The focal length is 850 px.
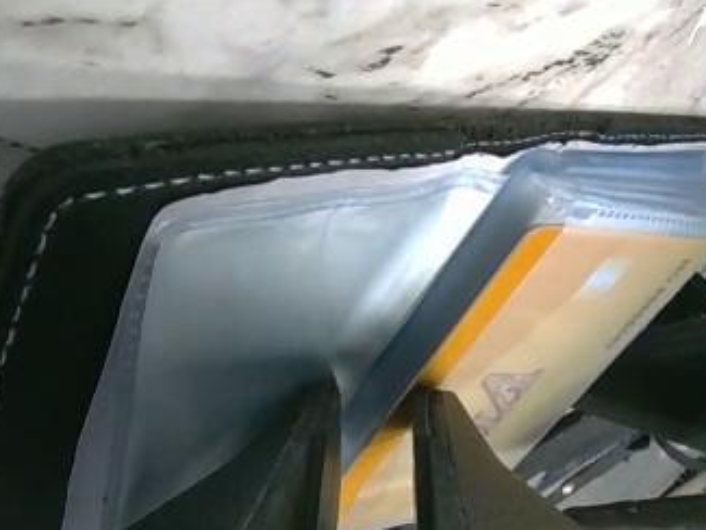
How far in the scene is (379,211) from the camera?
107mm

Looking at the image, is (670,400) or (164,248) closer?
(164,248)

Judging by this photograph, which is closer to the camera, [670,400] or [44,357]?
[44,357]

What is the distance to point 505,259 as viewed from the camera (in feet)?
0.413

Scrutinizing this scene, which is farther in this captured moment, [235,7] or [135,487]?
[135,487]

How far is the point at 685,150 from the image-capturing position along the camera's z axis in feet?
0.522

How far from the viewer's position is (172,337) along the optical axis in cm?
9.6

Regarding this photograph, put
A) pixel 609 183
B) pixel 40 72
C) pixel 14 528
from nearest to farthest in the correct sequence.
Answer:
pixel 40 72 < pixel 14 528 < pixel 609 183

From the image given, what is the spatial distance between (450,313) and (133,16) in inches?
2.87

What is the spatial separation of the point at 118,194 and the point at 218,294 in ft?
0.075

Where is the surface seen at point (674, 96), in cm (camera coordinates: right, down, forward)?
(6.0, -3.1, 15.5)

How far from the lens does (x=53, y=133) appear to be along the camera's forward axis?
0.077 m

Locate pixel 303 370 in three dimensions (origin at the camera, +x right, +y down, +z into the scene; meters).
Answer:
(-0.007, 0.015, 0.123)

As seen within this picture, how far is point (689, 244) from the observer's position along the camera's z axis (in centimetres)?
14.9

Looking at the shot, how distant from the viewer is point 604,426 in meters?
0.398

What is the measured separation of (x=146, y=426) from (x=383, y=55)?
0.168ft

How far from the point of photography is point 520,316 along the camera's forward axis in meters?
0.140

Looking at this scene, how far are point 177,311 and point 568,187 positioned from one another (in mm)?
63

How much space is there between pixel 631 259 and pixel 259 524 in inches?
3.34

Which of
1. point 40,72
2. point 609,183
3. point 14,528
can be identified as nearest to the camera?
point 40,72

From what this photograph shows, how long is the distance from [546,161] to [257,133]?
5.2cm

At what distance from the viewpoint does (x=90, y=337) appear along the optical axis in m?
0.086

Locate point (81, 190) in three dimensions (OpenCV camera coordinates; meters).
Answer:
(-0.023, -0.006, 0.074)
